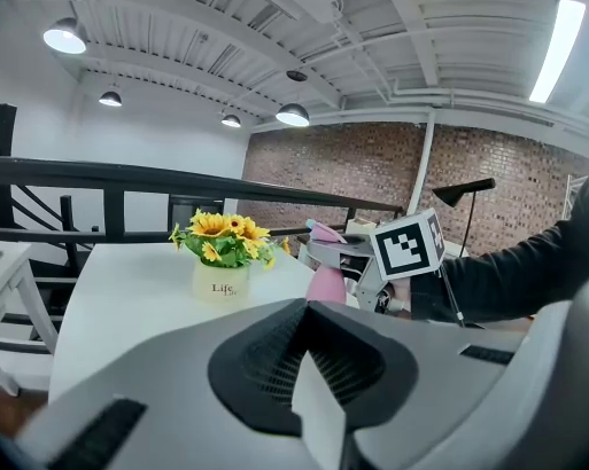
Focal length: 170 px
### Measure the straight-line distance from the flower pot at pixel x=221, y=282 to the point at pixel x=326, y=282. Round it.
I'd say 21 centimetres.

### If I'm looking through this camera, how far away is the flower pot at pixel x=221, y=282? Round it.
The flower pot at pixel x=221, y=282 sits about 34 centimetres away.

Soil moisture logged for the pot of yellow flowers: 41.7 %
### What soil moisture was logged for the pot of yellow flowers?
41.7 %

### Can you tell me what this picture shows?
A gripper's-eye view of a white table with a pot of yellow flowers, where a person's arm in a dark sleeve is beside another gripper and a pink object, in a room with a brick wall and hanging lamps.

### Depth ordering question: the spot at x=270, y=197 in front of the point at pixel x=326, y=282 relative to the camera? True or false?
False

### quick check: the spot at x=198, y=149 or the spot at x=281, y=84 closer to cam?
I'd say the spot at x=281, y=84.

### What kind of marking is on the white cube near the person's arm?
It has a black-and-white square pattern, like a printed visual tag.

